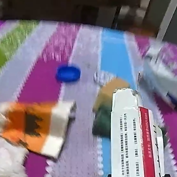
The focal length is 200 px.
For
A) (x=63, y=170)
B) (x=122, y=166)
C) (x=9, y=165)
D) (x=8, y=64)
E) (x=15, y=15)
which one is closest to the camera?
(x=122, y=166)

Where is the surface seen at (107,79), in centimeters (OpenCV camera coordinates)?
(3.1, -1.5, 32.7)

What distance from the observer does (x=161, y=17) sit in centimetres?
221.8

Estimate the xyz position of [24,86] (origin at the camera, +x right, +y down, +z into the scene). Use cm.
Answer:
(-9.8, -0.8, 29.2)

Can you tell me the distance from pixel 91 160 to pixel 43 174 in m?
0.055

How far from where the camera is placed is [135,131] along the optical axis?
109 millimetres

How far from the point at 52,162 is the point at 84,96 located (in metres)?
0.117

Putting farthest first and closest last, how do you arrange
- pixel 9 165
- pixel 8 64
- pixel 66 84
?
pixel 8 64 → pixel 66 84 → pixel 9 165

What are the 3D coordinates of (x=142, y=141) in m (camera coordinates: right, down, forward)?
(0.030, 0.030, 0.104)

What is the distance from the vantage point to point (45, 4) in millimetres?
1078

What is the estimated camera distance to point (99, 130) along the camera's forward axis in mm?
228

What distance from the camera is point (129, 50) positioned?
0.451 m

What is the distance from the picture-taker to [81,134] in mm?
229

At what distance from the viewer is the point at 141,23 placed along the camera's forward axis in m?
1.972

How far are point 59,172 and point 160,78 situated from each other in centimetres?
20.6

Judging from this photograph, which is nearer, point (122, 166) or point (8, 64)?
point (122, 166)

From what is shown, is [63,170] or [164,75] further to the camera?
[164,75]

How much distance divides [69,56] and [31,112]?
0.196m

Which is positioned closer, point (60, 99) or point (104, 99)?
point (104, 99)

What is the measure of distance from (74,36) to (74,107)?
254 mm

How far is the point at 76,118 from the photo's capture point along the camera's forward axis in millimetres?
249

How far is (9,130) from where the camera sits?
8.27 inches

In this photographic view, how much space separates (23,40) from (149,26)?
5.742 feet
